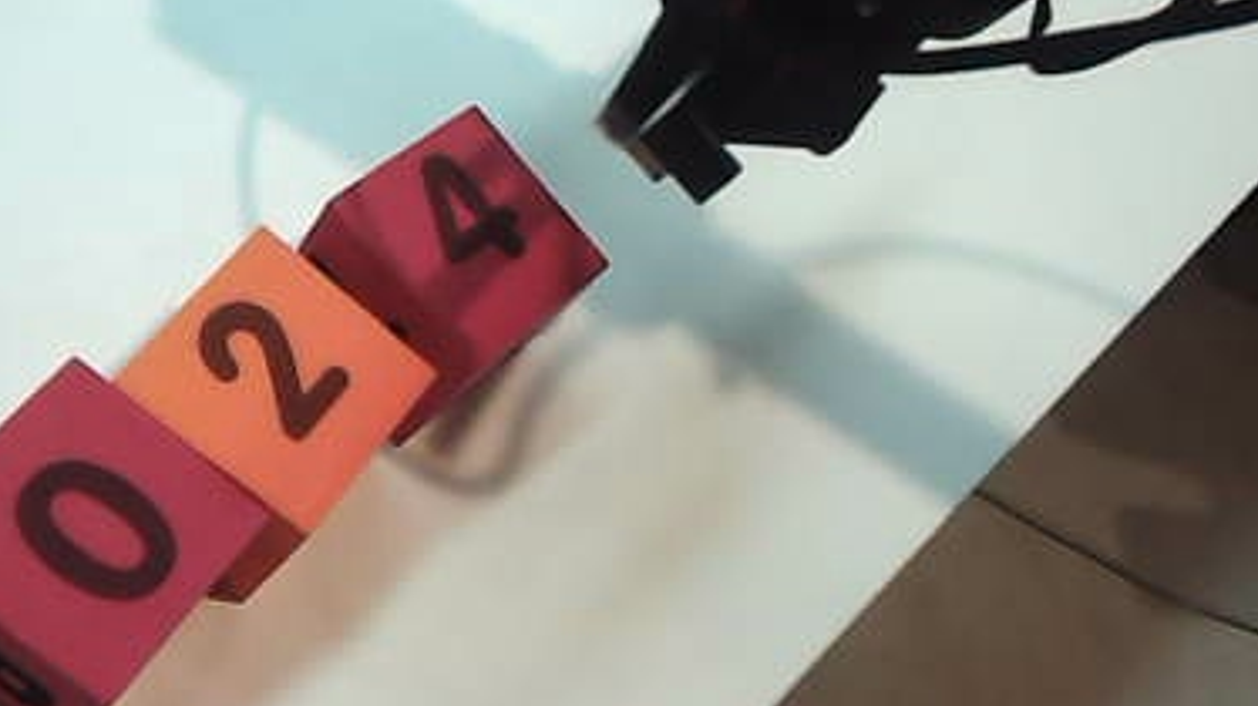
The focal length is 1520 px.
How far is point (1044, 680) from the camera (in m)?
1.438
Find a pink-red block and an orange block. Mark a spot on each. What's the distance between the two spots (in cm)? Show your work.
Pink-red block: at (449, 237), depth ≈ 33.7 cm
Orange block: at (270, 371), depth ≈ 31.4 cm
Offset in the image plane ≈ 4.7 cm
Depth offset = 33.7 − 31.4 = 2.3 cm
Distance = √(offset in the image plane² + depth offset²) = √(4.7² + 2.3²) = 5.2 cm
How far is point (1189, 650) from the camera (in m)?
1.530
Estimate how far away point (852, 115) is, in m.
0.319
